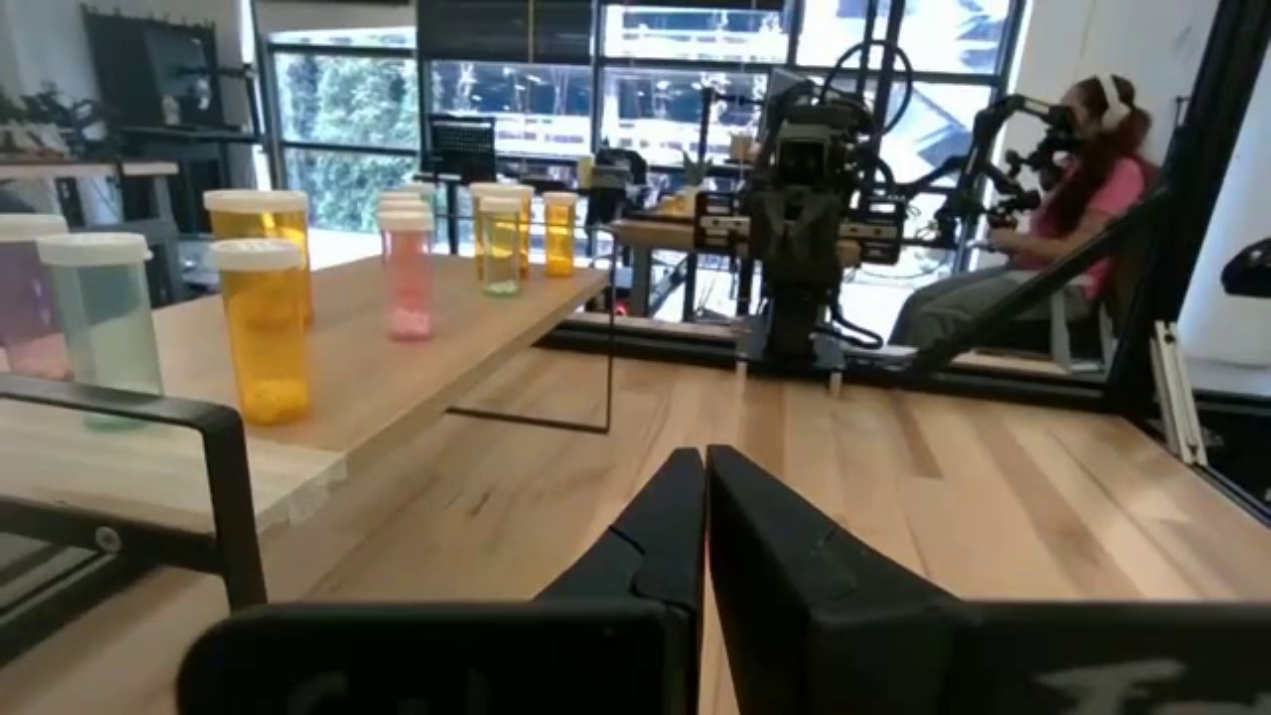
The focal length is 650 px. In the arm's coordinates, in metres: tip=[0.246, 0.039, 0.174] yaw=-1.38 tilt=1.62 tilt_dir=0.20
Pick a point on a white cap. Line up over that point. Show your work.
White cap: pixel (86, 249)
Going straight down, the gripper lands: below the picture
Error right in the picture ≈ -0.186 m
Error up in the picture ≈ 0.099 m
Picture right, in the arm's axes = (cos(yaw), sin(yaw)) = (cos(-1.38), sin(-1.38)) = (0.190, -0.982)
Picture up, in the arm's axes = (-sin(yaw), cos(yaw)) = (0.982, 0.190)
Move = error right · picture right + error up · picture up = -0.186 · (0.190, -0.982) + 0.099 · (0.982, 0.190) = (0.062, 0.201) m
New position = tip + move = (0.246, 0.039) + (0.062, 0.201) = (0.308, 0.240) m
Length of the move = √(0.062² + 0.201²) = 0.210 m
Lined up already (within 0.02 m)? 0.210 ≥ 0.02, so no
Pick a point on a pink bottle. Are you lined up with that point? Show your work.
Pink bottle: pixel (404, 225)
Going straight down, the gripper lands: below the picture
Error right in the picture ≈ -0.128 m
Error up in the picture ≈ 0.214 m
Picture right, in the arm's axes = (cos(yaw), sin(yaw)) = (cos(-1.38), sin(-1.38)) = (0.190, -0.982)
Picture up, in the arm's axes = (-sin(yaw), cos(yaw)) = (0.982, 0.190)
Move = error right · picture right + error up · picture up = -0.128 · (0.190, -0.982) + 0.214 · (0.982, 0.190) = (0.186, 0.166) m
New position = tip + move = (0.246, 0.039) + (0.186, 0.166) = (0.432, 0.205) m
Length of the move = √(0.186² + 0.166²) = 0.249 m
Lined up (within 0.02 m)? 0.249 ≥ 0.02, so no
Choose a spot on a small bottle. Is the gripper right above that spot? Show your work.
Small bottle: pixel (259, 265)
Going straight down, the gripper lands: below the picture
Error right in the picture ≈ -0.138 m
Error up in the picture ≈ 0.109 m
Picture right, in the arm's axes = (cos(yaw), sin(yaw)) = (cos(-1.38), sin(-1.38)) = (0.190, -0.982)
Picture up, in the arm's axes = (-sin(yaw), cos(yaw)) = (0.982, 0.190)
Move = error right · picture right + error up · picture up = -0.138 · (0.190, -0.982) + 0.109 · (0.982, 0.190) = (0.081, 0.156) m
New position = tip + move = (0.246, 0.039) + (0.081, 0.156) = (0.327, 0.195) m
Length of the move = √(0.081² + 0.156²) = 0.176 m
Lined up (within 0.02 m)? 0.176 ≥ 0.02, so no
